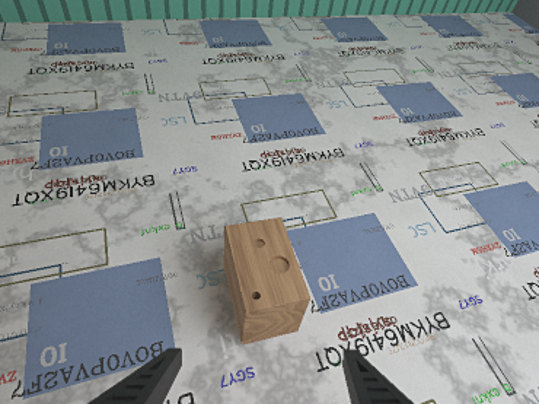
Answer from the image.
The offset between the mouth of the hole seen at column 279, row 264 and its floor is 0.004 m.
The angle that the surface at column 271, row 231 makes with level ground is 0°.
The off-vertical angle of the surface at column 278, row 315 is 0°.
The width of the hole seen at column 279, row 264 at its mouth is 0.015 m.
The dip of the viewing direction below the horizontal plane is 49°.
